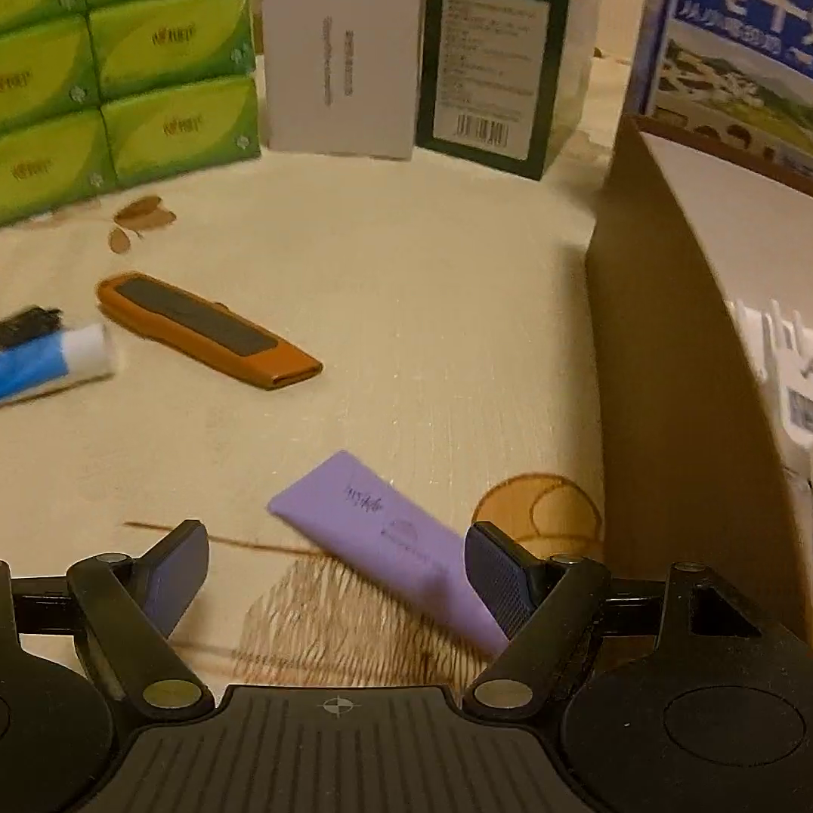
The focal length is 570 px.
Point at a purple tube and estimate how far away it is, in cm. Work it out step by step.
Location: (340, 505)
Edge pixels: (380, 584), (428, 514)
Size in pixels = √((428 - 380)² + (584 - 514)²) = 85 px
Actual size ≈ 3.2 cm
Distance from the camera = focal length · actual size / size in pixels = 570 · 3.2 / 85 = 21.5 cm
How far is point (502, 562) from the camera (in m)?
0.11
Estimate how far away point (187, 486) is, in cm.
23.7
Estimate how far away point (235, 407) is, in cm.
27.0
